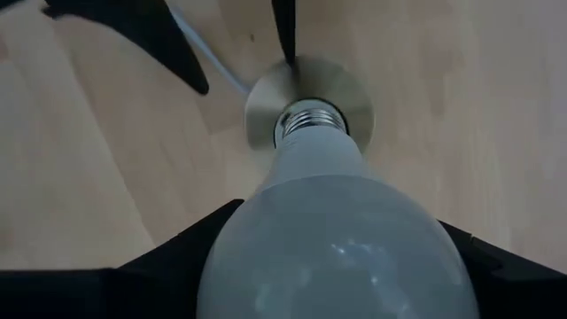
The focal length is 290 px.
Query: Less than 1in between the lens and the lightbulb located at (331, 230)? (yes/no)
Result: No.
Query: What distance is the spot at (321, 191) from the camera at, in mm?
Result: 62mm.
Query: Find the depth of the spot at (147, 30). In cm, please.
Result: 14.4cm.
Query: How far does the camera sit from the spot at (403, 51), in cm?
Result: 21.2cm.
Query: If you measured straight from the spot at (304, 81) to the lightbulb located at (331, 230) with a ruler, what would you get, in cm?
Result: 18.2cm.
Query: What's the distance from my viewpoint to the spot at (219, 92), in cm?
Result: 22.8cm.
